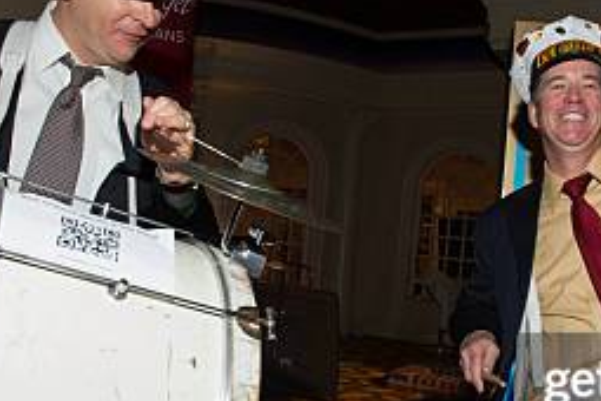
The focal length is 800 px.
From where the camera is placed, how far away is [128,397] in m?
1.19

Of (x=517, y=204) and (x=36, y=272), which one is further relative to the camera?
(x=517, y=204)

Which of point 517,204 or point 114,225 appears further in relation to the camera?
point 517,204

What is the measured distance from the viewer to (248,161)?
1.43 metres

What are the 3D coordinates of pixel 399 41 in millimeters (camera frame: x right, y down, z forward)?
(1569, -2469, 12466)

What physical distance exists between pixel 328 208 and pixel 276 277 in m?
2.78

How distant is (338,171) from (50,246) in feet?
37.4

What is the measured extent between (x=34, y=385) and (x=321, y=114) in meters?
11.3

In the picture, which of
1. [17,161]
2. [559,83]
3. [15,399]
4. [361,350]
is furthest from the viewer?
[361,350]

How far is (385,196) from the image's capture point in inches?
496

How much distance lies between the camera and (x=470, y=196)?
41.8ft

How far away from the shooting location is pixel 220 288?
1.33 m

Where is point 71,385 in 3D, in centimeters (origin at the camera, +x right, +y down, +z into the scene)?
(-32, 26, 116)

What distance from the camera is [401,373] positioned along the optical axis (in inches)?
337

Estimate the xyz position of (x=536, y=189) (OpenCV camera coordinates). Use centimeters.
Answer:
(62, -3, 205)

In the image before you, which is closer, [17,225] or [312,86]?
[17,225]

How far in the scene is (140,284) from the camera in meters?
1.25

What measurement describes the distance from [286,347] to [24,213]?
6.44 meters

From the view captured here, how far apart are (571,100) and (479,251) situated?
1.49 feet

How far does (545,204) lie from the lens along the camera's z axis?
6.44 feet

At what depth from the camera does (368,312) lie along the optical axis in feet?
41.0

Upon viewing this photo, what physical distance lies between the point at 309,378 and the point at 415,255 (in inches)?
216

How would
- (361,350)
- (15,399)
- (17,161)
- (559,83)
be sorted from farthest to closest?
(361,350), (559,83), (17,161), (15,399)
